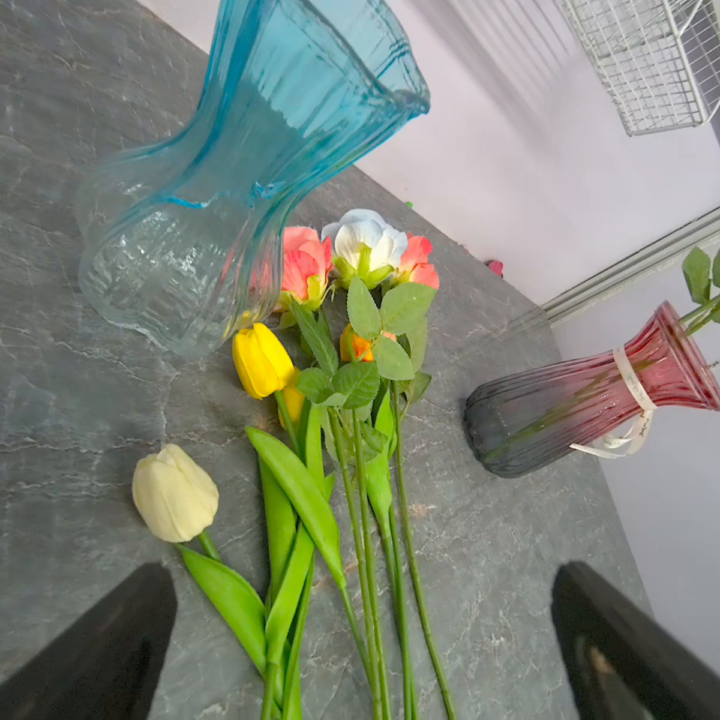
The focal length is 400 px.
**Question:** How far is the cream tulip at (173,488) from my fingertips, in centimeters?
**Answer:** About 13.3 cm.

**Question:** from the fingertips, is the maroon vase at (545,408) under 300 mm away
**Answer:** No.

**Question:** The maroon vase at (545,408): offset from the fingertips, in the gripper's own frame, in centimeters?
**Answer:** 19.2 cm right; 14.2 cm down; 28.0 cm forward.

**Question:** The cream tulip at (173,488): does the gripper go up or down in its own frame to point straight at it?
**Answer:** Down.

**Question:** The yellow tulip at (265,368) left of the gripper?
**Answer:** Yes.

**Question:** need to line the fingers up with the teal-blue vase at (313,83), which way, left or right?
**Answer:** Left.

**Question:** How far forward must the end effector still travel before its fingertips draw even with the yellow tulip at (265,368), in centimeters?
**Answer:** About 16.0 cm.

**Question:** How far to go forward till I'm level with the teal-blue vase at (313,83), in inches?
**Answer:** About 3.9 in.

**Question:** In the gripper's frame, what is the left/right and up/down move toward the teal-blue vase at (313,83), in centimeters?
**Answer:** 1.5 cm left; 10.3 cm up.

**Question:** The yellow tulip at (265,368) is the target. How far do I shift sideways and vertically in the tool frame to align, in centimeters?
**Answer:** 5.7 cm left; 3.3 cm down.

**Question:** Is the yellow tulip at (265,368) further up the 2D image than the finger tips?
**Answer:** Yes.

